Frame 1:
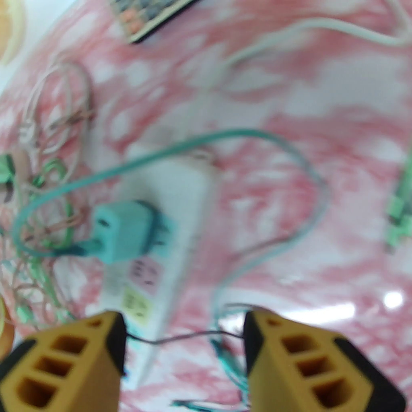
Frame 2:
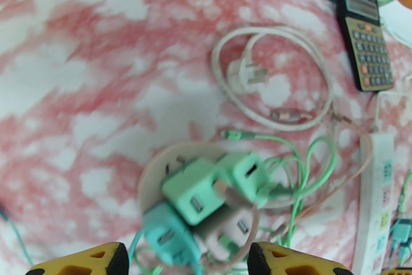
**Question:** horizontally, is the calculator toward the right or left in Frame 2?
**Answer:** right

